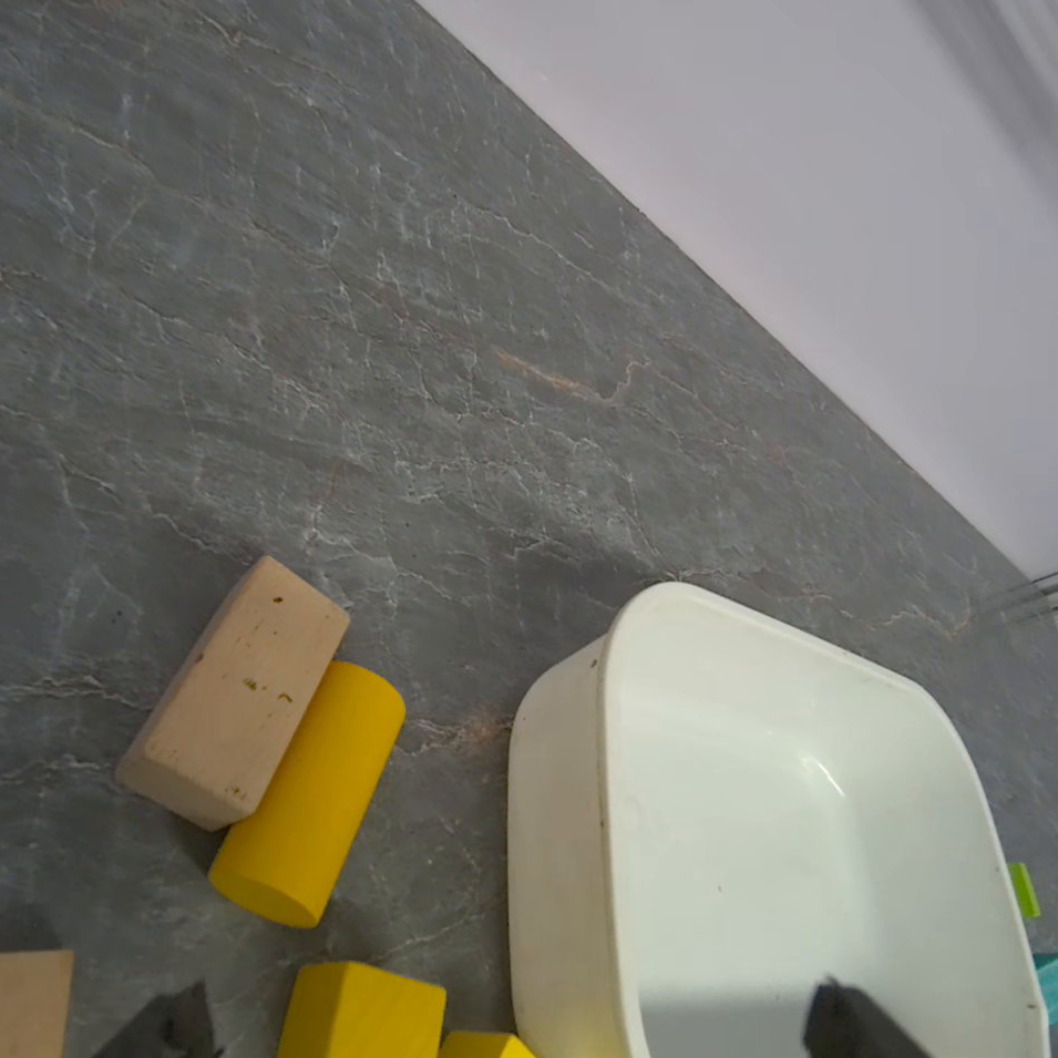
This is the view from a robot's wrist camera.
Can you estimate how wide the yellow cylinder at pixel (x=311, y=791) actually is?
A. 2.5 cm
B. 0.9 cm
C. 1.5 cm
A
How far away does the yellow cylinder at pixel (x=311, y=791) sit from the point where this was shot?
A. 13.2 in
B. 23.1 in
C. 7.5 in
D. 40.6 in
C
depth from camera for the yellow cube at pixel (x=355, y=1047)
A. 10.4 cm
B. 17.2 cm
B
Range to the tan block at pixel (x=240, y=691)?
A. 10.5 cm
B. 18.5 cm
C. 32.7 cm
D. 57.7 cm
B
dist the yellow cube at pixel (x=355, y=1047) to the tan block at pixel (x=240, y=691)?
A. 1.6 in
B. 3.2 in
B
